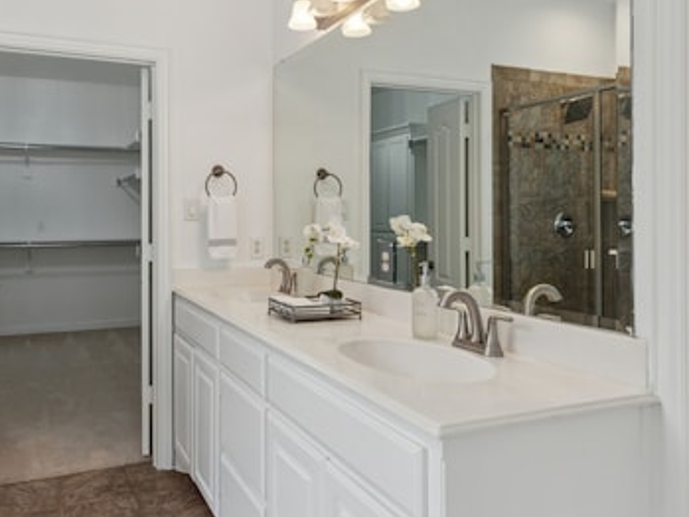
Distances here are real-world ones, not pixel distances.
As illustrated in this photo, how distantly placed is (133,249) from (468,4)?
15.5ft

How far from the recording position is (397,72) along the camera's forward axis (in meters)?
2.16

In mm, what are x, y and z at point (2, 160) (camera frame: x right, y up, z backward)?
(-3159, 899, -4938)

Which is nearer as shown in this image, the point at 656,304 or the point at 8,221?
the point at 656,304

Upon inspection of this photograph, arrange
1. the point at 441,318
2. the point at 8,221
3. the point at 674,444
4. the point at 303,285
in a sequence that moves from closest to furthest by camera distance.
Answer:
the point at 674,444
the point at 441,318
the point at 303,285
the point at 8,221

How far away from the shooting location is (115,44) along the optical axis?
254 centimetres

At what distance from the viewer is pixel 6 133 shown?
4819 mm

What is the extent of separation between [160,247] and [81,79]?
328cm

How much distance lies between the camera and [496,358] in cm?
163

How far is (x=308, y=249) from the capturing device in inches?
94.4

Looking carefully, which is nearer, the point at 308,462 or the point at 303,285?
the point at 308,462

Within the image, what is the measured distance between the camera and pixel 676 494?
1.34 metres

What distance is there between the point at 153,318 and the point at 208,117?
103 cm

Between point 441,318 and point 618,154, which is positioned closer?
point 618,154

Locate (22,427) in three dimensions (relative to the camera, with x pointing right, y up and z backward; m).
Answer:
(-1.82, -0.96, -3.14)

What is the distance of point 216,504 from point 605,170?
1.74 meters

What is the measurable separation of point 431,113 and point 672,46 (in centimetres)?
84

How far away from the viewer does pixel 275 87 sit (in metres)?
2.92

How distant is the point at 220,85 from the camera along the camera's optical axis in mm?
2802

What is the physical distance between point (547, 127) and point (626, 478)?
2.79 feet

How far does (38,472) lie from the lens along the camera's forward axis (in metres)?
2.63

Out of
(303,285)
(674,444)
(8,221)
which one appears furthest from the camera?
(8,221)

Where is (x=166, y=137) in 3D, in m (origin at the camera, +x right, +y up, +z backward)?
(-0.85, 0.58, -2.67)
